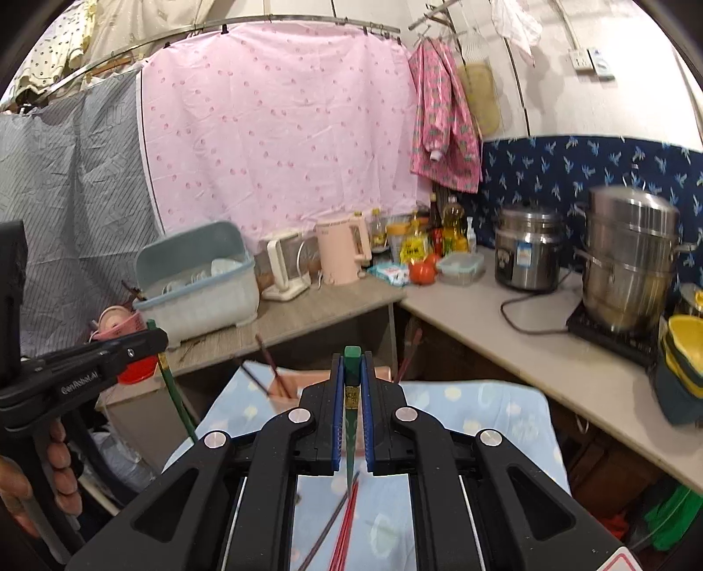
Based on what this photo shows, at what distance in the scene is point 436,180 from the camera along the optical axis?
108.8 centimetres

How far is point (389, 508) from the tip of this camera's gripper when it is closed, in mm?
328

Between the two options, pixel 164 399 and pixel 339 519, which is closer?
pixel 339 519

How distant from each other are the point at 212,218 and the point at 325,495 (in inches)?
36.03

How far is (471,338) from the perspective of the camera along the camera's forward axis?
0.62m

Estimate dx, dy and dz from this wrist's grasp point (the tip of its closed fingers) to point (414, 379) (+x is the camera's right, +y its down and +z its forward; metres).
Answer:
(0.267, 0.334, 1.014)

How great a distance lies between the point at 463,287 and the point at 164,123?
1.22 metres

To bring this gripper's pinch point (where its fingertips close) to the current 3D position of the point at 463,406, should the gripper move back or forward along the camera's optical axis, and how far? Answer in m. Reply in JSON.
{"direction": "forward", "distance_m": 0.318}

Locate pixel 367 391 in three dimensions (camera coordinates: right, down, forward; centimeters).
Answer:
(0.5, 3.4, 9.3)

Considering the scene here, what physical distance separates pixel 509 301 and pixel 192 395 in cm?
105.3

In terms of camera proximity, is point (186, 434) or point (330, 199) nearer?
point (186, 434)

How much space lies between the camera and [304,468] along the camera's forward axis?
64 mm

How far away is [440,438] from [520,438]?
430 millimetres

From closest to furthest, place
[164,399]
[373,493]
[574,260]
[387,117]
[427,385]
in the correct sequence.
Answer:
[373,493], [427,385], [164,399], [574,260], [387,117]

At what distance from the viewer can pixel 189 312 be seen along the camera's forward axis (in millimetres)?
678

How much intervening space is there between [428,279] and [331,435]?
0.90 m

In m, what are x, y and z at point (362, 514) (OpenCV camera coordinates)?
(0.013, 0.318, 0.300)

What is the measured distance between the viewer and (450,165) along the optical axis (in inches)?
42.77

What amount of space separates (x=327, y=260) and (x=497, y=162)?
0.82 metres

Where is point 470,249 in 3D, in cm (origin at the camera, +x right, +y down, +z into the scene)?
(50.6, -19.9, 109.9)

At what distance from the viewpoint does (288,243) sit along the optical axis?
89.9 centimetres

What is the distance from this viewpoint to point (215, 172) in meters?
0.79

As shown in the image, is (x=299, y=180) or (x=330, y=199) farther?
(x=330, y=199)

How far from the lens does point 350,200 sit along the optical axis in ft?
3.57

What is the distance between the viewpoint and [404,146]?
111.3 cm

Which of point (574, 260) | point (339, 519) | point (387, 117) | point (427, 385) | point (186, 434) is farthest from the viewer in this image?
point (387, 117)

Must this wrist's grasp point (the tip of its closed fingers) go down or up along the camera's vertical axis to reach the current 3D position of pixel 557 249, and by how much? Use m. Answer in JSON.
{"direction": "up", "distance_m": 0.176}
